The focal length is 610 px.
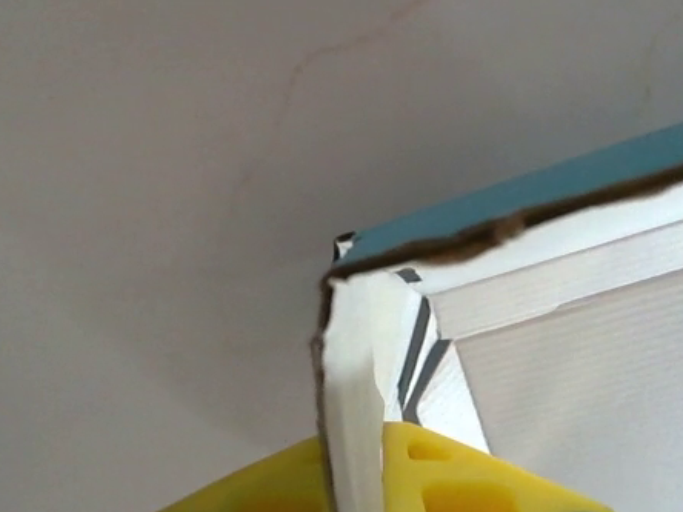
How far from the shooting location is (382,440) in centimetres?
8.3

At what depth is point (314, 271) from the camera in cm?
25.1

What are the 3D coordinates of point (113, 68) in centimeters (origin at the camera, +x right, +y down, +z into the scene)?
(-8.7, -7.2, 23.0)

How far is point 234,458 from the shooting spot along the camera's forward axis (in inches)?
10.04

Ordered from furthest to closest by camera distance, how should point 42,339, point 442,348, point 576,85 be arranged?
point 576,85
point 42,339
point 442,348

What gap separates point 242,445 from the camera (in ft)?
0.836

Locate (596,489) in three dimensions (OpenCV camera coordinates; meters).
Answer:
(0.109, 0.100, 0.258)

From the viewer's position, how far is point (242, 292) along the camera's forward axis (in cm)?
24.8

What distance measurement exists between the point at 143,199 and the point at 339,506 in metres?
0.193

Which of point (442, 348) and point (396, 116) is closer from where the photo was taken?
point (442, 348)

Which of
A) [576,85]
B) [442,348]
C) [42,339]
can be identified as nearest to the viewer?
[442,348]

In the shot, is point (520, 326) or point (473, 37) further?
point (473, 37)

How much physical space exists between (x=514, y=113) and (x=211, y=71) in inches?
5.04

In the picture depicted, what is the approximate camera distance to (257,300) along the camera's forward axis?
0.249m

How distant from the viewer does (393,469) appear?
7.6 cm

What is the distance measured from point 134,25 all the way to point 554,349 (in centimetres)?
20.2

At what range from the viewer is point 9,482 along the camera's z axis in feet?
0.795

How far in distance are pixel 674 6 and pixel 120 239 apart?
26.1 centimetres

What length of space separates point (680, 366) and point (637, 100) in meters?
0.118

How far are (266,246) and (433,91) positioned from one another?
0.095 m

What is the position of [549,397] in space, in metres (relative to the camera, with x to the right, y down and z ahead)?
(0.082, 0.055, 0.235)

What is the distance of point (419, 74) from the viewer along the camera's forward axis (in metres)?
0.248
